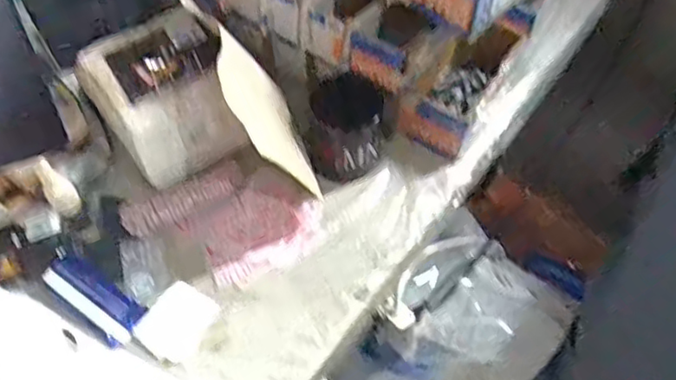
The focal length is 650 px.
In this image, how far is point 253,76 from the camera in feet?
2.08

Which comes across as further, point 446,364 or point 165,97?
point 446,364

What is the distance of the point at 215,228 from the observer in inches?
27.92

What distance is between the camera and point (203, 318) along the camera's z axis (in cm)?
66.3

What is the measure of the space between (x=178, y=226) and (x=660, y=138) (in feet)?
3.01

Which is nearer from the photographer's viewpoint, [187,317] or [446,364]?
[187,317]

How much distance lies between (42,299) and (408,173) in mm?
425

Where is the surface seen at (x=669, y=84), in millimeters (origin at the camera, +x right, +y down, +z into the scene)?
(580, -185, 1143)

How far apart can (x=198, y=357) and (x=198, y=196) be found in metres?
0.18

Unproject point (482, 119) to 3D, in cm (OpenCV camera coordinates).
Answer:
(17.0, -8.3, 76.9)

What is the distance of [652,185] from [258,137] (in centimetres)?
94.2

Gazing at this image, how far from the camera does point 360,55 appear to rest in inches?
27.35

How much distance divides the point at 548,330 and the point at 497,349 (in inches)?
2.67

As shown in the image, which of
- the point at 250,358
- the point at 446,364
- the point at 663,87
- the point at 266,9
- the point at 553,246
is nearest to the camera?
the point at 250,358

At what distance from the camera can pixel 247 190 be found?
729 millimetres

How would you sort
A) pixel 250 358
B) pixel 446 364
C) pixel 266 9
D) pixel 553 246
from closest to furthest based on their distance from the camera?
pixel 250 358, pixel 266 9, pixel 446 364, pixel 553 246

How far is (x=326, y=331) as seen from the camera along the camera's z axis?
0.65 metres

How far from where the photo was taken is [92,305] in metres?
0.66

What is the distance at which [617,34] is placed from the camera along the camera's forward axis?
45.77 inches

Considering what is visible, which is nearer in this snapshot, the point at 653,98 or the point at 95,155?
the point at 95,155

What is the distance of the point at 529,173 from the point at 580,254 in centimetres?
21.2

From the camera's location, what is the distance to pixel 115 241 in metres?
0.68

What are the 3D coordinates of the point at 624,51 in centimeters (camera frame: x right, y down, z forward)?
(51.6, -25.0, 117.6)
